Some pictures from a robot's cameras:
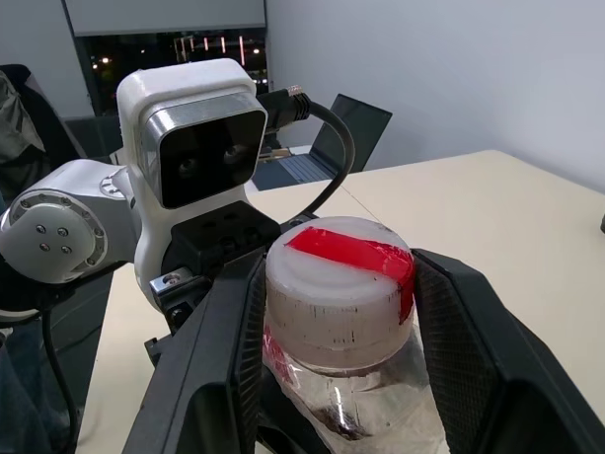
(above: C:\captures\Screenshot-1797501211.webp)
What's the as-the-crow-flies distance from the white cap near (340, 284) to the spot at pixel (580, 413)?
1.8 inches

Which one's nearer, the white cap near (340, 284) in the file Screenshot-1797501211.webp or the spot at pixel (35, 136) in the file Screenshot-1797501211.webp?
the white cap near (340, 284) in the file Screenshot-1797501211.webp

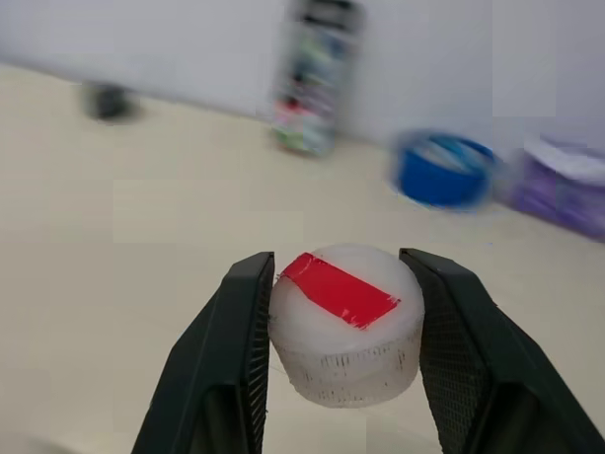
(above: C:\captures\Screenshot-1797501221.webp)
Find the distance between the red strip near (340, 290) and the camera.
3.3 inches

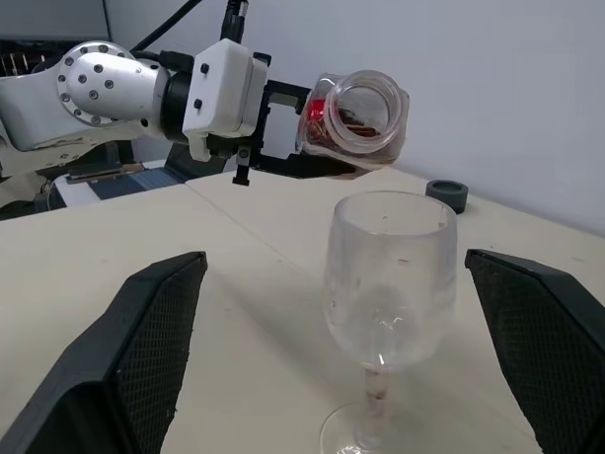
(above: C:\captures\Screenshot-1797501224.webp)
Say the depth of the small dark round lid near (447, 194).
21.6 inches

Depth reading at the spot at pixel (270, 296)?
15.5 inches

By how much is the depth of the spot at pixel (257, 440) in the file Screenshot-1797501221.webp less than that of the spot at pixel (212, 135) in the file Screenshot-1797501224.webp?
7.2 inches

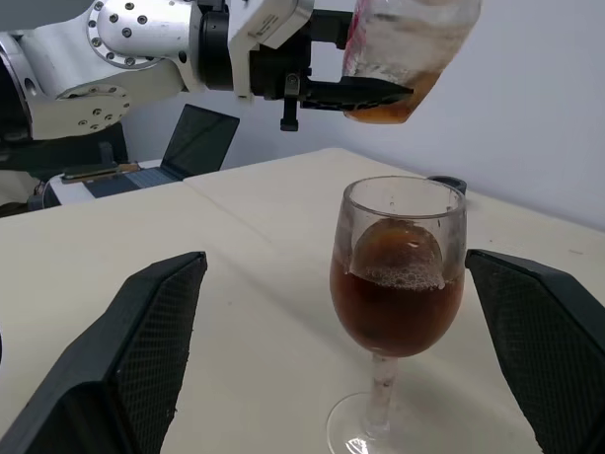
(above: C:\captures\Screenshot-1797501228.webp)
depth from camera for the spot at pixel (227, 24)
9.1 inches

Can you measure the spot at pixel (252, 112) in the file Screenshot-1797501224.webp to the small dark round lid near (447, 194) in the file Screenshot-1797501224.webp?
16.1 inches

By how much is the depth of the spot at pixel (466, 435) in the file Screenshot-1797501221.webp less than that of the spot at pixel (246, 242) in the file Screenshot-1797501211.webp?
3.2 inches

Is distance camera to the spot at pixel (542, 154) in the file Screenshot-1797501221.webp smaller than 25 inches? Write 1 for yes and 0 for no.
1

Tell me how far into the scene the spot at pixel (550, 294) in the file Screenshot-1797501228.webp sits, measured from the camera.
2.8 inches

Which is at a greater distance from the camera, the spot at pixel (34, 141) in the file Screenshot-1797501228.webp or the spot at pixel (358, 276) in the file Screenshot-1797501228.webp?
the spot at pixel (34, 141) in the file Screenshot-1797501228.webp

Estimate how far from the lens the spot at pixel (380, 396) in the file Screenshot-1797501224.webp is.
9.5 inches

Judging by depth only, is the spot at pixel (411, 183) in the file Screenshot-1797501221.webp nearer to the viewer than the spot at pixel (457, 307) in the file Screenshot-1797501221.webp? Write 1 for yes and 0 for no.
0

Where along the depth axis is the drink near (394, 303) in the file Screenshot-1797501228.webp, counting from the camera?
6.8 inches

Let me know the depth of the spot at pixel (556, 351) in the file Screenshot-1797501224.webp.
2.8 inches

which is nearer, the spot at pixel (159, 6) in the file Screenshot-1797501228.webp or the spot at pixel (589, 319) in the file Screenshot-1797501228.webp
the spot at pixel (589, 319) in the file Screenshot-1797501228.webp

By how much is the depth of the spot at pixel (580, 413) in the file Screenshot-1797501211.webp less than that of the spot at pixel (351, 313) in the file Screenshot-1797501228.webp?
5.1 inches

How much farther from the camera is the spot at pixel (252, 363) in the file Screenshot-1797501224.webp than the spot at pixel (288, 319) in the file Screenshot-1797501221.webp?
9.2 inches

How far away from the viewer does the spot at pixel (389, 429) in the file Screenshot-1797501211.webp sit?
3.9 inches

